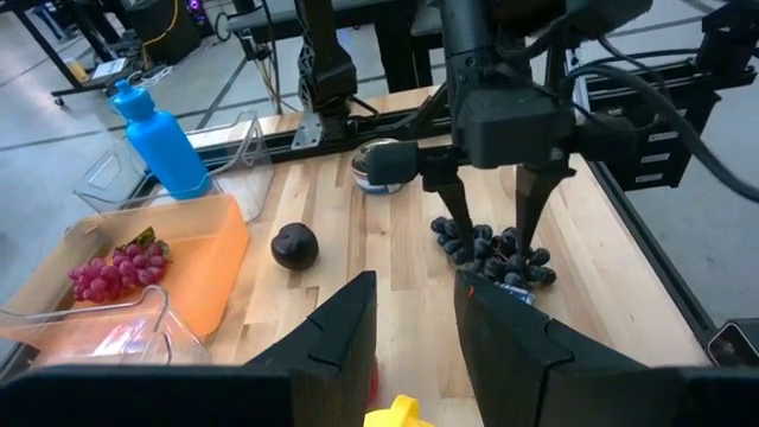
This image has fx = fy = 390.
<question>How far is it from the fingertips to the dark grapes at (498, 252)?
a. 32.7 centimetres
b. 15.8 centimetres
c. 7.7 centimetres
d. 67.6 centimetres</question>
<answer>a</answer>
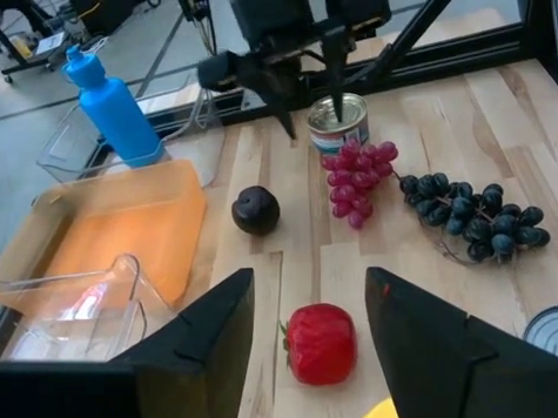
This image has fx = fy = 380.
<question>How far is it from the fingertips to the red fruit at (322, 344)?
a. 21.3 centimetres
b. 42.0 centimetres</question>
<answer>a</answer>
